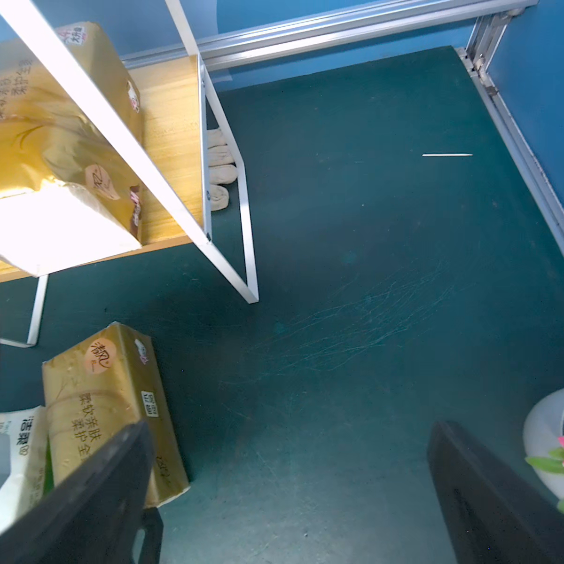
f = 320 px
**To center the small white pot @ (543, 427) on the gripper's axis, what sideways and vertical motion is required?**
Move 8.2 inches to the right and 5.3 inches down.

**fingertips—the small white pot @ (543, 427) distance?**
Distance is 10.8 inches.

